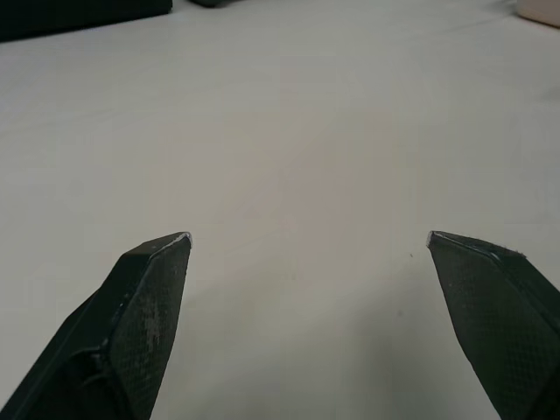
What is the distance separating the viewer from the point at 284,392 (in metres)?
0.100

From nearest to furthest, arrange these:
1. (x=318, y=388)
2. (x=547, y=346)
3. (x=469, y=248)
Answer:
(x=547, y=346)
(x=469, y=248)
(x=318, y=388)

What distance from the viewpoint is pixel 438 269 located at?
93mm

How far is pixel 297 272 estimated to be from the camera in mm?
145

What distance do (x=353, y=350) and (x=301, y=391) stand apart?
2.3 centimetres

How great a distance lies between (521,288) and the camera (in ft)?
0.208

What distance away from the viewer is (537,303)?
6.0cm

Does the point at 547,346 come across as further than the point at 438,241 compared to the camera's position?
No

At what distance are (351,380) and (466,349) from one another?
0.038 m

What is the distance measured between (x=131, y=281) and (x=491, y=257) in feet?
0.239

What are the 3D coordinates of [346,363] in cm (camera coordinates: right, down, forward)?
(2.2, 5.1, 11.2)

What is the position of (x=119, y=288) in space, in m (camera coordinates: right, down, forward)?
(-0.029, 0.015, 0.064)

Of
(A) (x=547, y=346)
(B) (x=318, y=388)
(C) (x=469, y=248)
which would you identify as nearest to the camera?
(A) (x=547, y=346)

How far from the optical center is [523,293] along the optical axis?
63mm

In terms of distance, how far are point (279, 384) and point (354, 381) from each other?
0.023m

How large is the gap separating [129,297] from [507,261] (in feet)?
0.243

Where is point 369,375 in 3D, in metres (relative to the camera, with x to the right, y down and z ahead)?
(0.028, 0.052, 0.106)

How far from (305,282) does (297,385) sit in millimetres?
44

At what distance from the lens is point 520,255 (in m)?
0.072

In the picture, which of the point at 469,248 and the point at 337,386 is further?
the point at 337,386

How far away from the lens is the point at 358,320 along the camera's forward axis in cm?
12.5

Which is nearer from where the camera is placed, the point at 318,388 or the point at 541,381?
the point at 541,381

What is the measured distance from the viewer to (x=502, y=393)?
0.068 meters
